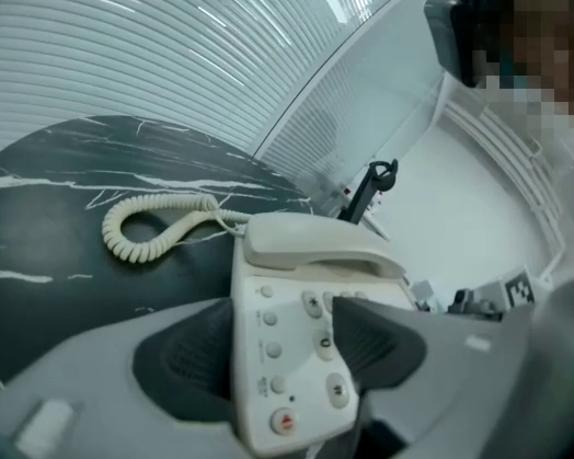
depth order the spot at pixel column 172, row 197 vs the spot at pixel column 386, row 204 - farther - The spot at pixel column 386, row 204
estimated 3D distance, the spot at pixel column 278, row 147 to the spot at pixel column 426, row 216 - 192.1 centimeters
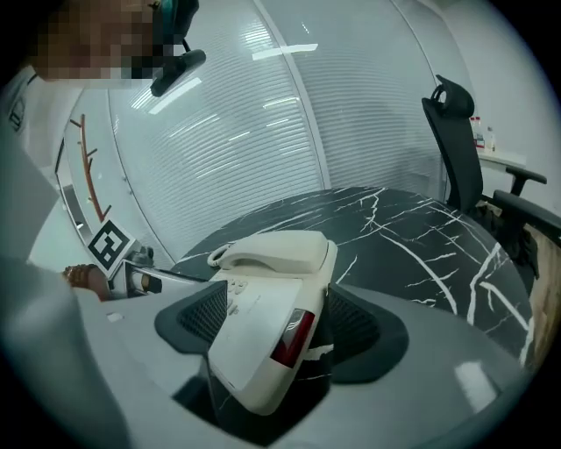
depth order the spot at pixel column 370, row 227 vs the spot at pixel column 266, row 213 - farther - The spot at pixel column 266, row 213
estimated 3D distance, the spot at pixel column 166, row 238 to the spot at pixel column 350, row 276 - 105.3 centimeters
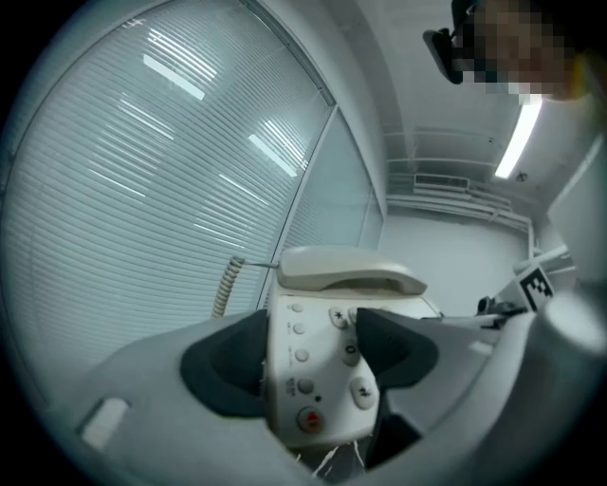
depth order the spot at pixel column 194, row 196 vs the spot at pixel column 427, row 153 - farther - The spot at pixel column 427, row 153
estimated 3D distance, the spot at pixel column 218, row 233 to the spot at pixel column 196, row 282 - 19.9 centimeters
